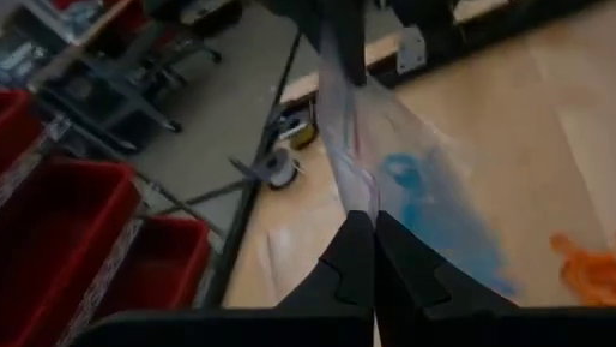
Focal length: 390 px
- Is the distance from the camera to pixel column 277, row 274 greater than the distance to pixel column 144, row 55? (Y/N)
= N
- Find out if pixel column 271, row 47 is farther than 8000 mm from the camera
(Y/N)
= N
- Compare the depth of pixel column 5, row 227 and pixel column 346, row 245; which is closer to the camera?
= pixel column 346, row 245
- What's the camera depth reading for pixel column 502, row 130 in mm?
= 450
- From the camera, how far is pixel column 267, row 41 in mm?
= 3792
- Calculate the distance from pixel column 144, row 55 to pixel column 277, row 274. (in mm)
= 3922
